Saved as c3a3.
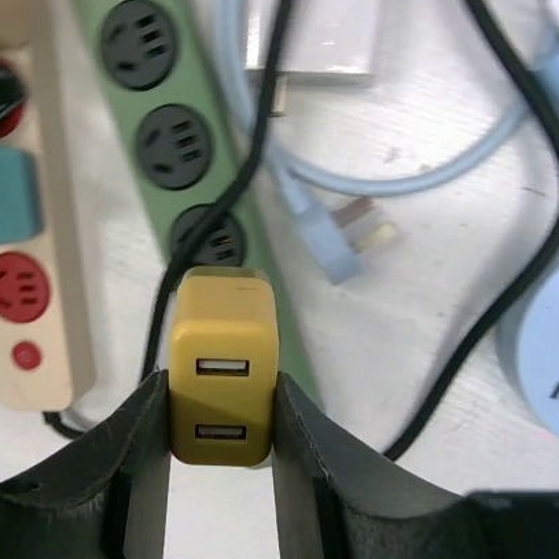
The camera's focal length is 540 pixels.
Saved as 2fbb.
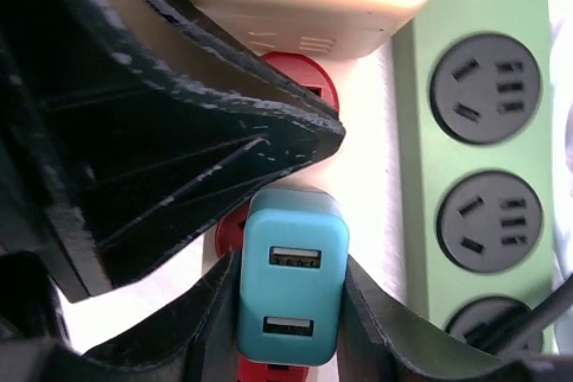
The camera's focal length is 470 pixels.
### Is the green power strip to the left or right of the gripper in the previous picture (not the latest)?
left

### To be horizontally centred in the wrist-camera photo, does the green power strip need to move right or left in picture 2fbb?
left

